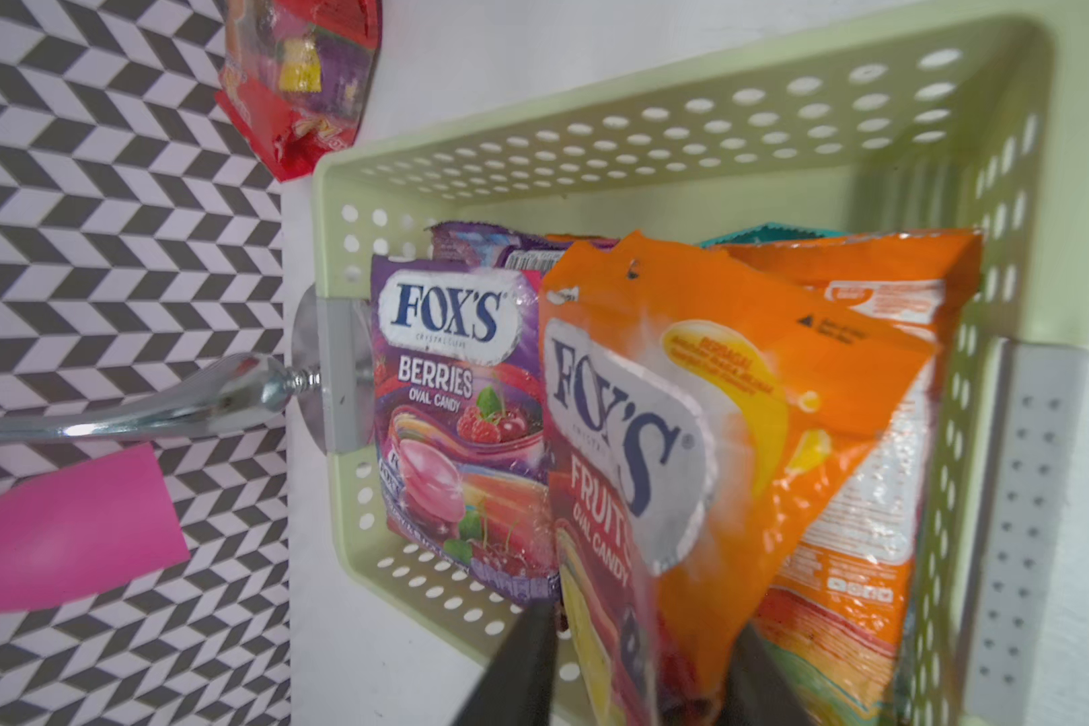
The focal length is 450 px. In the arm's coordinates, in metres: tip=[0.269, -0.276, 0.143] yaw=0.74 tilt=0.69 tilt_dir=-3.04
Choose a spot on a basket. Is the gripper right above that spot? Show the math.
Basket: pixel (694, 129)
Spot straight below the gripper: (769, 450)
Offset right in the image ≈ -0.012 m
Offset up in the image ≈ 0.116 m
Image right, in the arm's axes = (cos(yaw), sin(yaw)) = (cos(0.74), sin(0.74)) = (0.738, 0.674)
Image up, in the arm's axes = (-sin(yaw), cos(yaw)) = (-0.674, 0.738)
Move = offset right × image right + offset up × image up = -0.012 × (0.738, 0.674) + 0.116 × (-0.674, 0.738) = (-0.087, 0.078) m
Target = tip + move = (0.269, -0.276) + (-0.087, 0.078) = (0.182, -0.198) m
Distance to move = √((-0.087)² + 0.078²) = 0.117 m
Lined up (within 0.02 m)? 0.117 ≥ 0.02, so no
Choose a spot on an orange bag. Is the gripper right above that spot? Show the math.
Orange bag: pixel (762, 408)
Spot straight below the gripper: (769, 450)
Offset right in the image ≈ 0.029 m
Offset up in the image ≈ 0.042 m
Image right, in the arm's axes = (cos(yaw), sin(yaw)) = (cos(0.74), sin(0.74)) = (0.738, 0.674)
Image up, in the arm's axes = (-sin(yaw), cos(yaw)) = (-0.674, 0.738)
Move = offset right × image right + offset up × image up = 0.029 × (0.738, 0.674) + 0.042 × (-0.674, 0.738) = (-0.007, 0.051) m
Target = tip + move = (0.269, -0.276) + (-0.007, 0.051) = (0.262, -0.225) m
Distance to move = √((-0.007)² + 0.051²) = 0.051 m
Lined up (within 0.02 m)? 0.051 ≥ 0.02, so no
